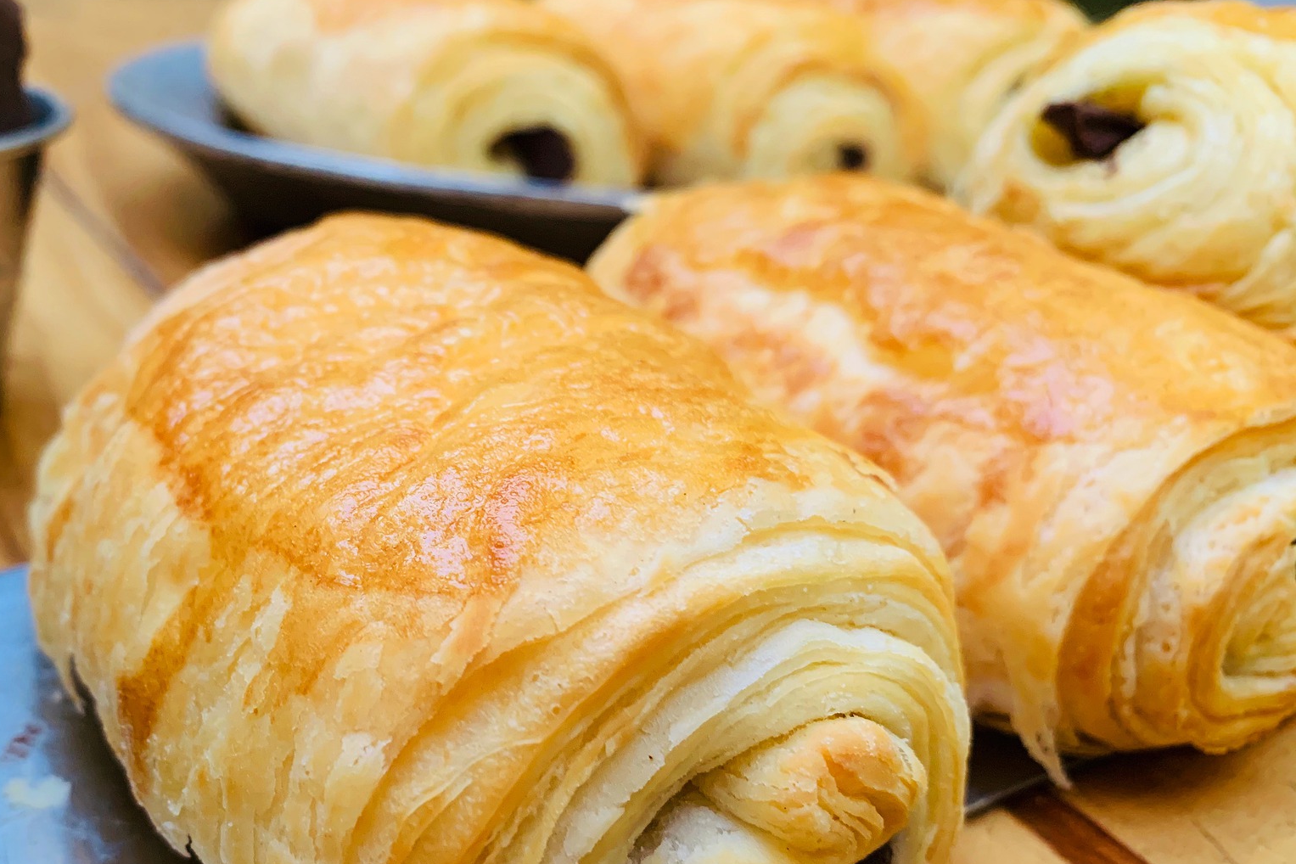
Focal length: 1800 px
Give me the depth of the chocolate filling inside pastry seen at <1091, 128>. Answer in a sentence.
Relative to the camera, the chocolate filling inside pastry seen at <1091, 128> sits at a depth of 32.5cm.
